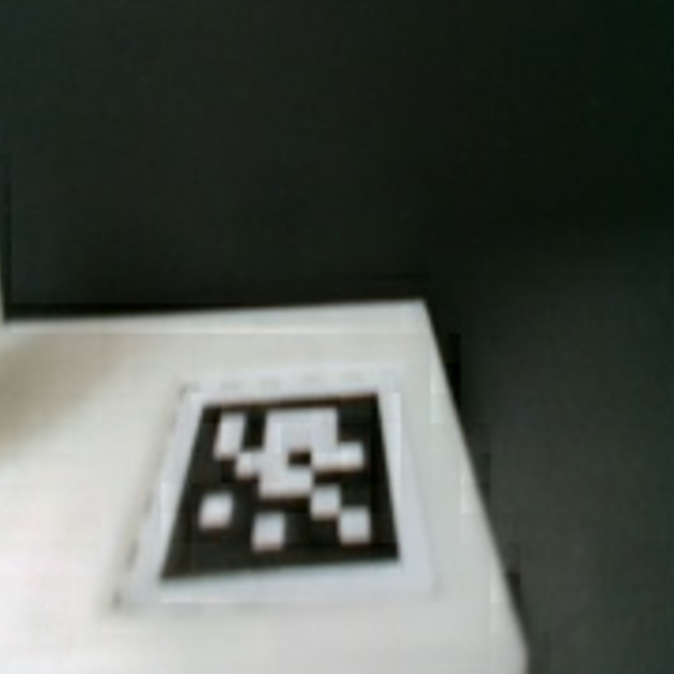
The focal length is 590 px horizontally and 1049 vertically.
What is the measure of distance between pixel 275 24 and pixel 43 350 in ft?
0.13

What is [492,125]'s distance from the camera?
0.08m

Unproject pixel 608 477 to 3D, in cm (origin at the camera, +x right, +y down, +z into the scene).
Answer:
(4.4, 1.3, 9.5)

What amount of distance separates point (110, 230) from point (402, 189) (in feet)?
0.14

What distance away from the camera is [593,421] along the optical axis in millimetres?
93

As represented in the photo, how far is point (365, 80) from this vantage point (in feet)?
0.27

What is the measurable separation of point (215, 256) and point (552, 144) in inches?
1.94

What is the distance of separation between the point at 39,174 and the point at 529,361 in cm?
7.3

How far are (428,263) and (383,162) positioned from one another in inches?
0.43

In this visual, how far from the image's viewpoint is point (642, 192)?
0.09m

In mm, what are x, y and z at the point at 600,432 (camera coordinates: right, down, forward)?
(42, 8, 93)

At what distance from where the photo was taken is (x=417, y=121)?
83 millimetres

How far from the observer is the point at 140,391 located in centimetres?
7.2

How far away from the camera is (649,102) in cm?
8.3

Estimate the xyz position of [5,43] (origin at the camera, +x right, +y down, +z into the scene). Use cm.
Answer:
(-4.4, -2.2, 7.9)

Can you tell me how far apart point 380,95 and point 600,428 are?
0.152ft

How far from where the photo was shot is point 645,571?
0.10 meters

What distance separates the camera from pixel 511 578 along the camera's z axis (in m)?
0.10
